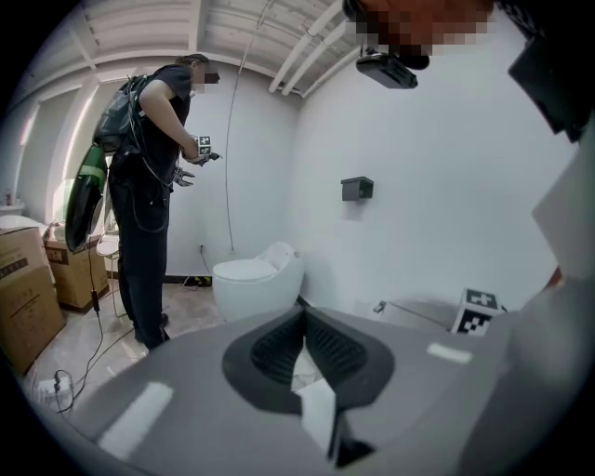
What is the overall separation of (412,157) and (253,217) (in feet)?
5.013

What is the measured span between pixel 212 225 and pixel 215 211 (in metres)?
0.156

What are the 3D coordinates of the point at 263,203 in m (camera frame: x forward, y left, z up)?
(1.600, 0.424, 0.405)

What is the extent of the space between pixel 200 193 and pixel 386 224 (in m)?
1.697

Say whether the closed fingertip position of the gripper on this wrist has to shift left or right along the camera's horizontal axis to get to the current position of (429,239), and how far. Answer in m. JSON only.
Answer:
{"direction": "right", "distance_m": 0.603}

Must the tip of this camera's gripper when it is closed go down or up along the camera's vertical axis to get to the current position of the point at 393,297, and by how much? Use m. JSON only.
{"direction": "down", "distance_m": 0.268}

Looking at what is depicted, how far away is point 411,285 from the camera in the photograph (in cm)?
56.9

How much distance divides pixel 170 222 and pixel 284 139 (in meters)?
1.664

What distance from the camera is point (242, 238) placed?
5.070 feet

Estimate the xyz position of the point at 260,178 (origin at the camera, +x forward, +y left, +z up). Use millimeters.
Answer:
(1546, 455, 688)

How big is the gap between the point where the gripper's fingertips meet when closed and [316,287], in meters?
1.131

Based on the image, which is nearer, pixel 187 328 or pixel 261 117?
pixel 187 328

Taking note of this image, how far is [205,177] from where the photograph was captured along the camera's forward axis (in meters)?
1.281

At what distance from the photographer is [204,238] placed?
1.366m

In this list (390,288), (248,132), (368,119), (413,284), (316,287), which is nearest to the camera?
(413,284)

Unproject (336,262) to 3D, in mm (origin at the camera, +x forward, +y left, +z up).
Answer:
(1002, -269, -187)

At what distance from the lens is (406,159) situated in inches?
23.46

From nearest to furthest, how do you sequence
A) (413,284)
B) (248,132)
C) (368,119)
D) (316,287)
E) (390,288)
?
(413,284) < (390,288) < (368,119) < (316,287) < (248,132)

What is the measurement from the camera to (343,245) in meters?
0.958

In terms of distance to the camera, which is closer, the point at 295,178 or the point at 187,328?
the point at 187,328

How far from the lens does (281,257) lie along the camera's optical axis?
1053 mm

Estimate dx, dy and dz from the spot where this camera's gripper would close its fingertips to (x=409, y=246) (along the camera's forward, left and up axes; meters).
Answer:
(0.487, -0.544, 0.005)

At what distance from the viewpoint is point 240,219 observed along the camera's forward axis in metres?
1.511

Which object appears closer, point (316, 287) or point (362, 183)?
point (362, 183)

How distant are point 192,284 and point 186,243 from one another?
1.542ft

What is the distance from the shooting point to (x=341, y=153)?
3.241ft

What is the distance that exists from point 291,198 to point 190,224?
1.171 m
